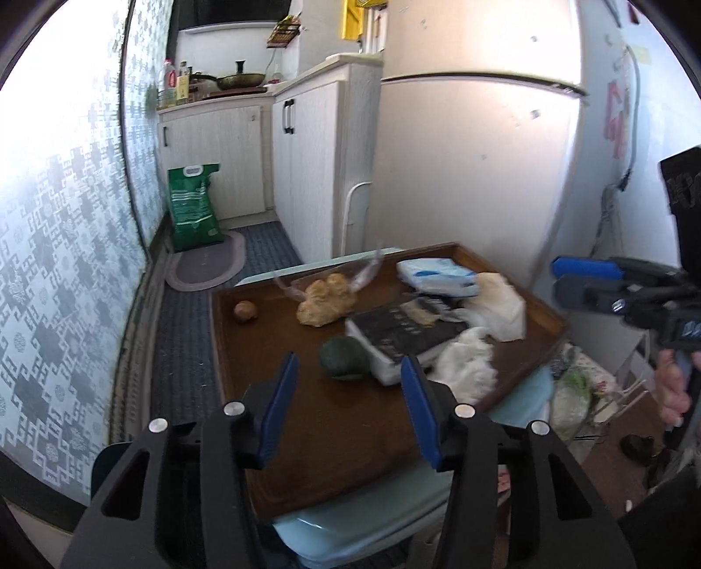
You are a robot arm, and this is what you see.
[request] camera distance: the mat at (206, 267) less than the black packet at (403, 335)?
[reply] Nope.
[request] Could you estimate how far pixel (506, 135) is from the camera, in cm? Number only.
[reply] 23.6
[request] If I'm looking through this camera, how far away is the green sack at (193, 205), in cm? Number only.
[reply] 109.5
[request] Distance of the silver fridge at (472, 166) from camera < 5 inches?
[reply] Nope.
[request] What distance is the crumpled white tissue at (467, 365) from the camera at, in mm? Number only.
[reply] 148
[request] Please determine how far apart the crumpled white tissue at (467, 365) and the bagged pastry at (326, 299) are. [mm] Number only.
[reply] 108
